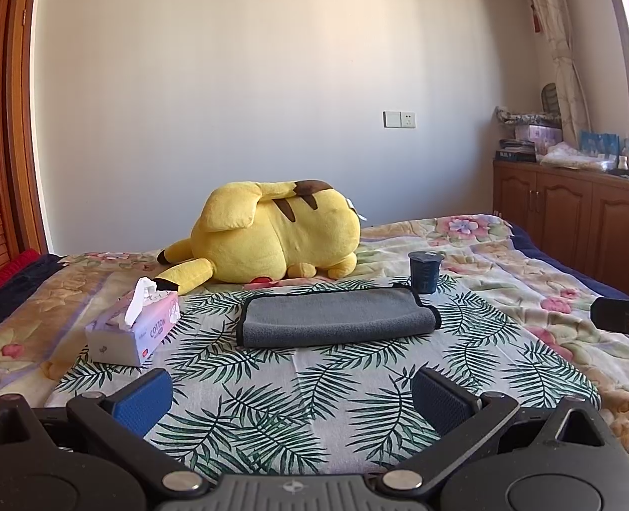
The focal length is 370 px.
Question: I'd like the distance from the camera to the surface at (138,311). (Unit: cm) Roughly is fine. Spell it out.
Answer: forty-seven centimetres

Question: Let me check the distance from the yellow plush toy at pixel (277,239) to the surface at (294,249). (Unit: cm) Roughly is fine. Spell it out.
Answer: four centimetres

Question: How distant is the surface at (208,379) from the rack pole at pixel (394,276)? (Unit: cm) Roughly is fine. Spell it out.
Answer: no rack pole visible

Question: Along the viewing direction, how far away is the dark blue cup? (Unit: cm) Roughly is fine. Spell it out.
Answer: sixty-five centimetres

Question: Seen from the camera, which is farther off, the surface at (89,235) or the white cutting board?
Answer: no white cutting board in this image

Question: Is there a tissue box in this image?
Answer: yes

Question: what is distance between the surface at (180,13) and the surface at (585,104)
(Unit: cm) Roughly is fine. Spell it out.
Answer: two hundred six centimetres

